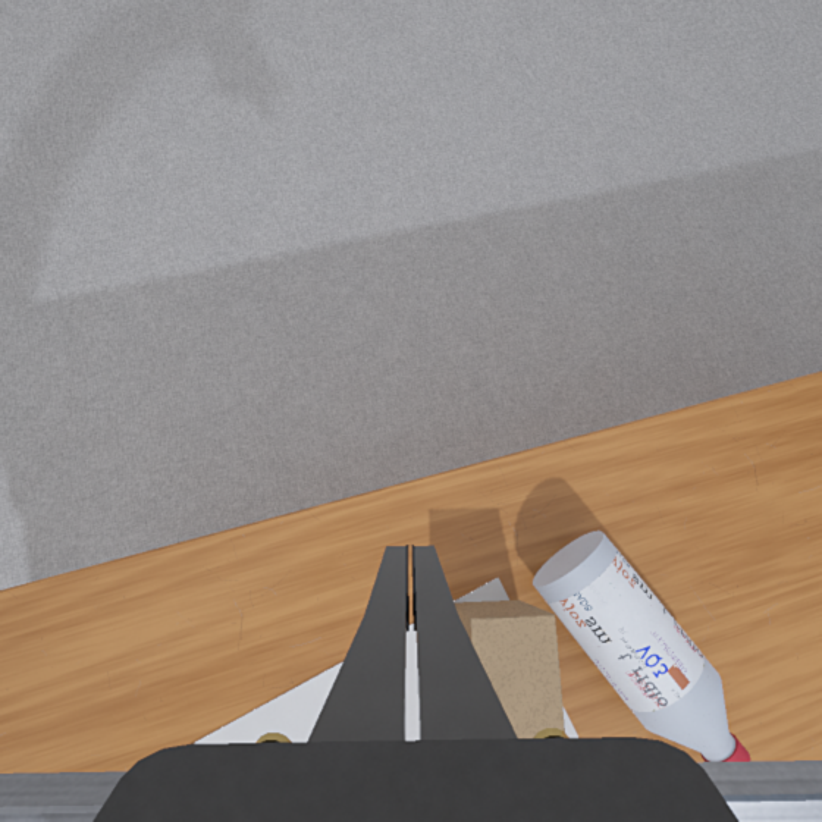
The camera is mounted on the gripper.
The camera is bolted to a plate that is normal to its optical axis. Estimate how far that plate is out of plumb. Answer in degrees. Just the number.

76

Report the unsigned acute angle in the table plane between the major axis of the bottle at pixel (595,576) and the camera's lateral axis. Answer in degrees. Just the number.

52

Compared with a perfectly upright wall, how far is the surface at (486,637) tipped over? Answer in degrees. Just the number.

90

